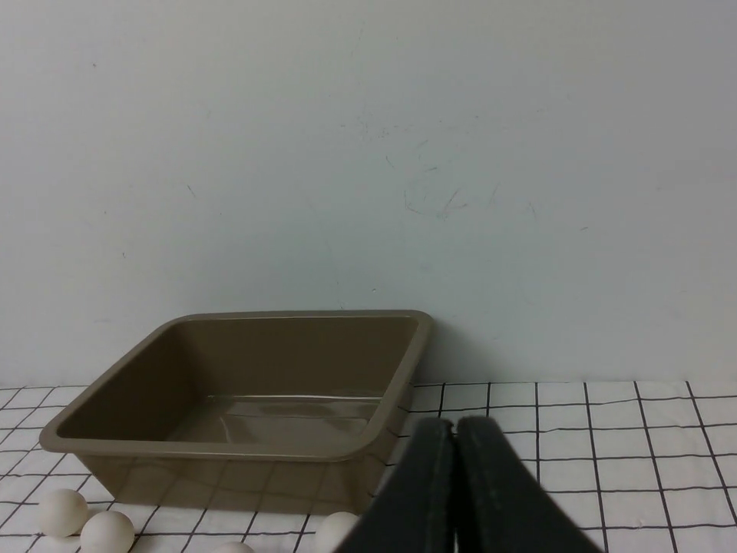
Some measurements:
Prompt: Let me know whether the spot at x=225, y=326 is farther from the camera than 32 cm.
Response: yes

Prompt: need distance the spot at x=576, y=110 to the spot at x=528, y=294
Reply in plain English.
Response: Approximately 18.2 cm.

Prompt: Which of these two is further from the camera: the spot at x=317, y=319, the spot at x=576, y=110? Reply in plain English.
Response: The spot at x=317, y=319, I'd say.

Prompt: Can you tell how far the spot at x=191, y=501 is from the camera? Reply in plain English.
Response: It's roughly 62.6 cm from the lens.

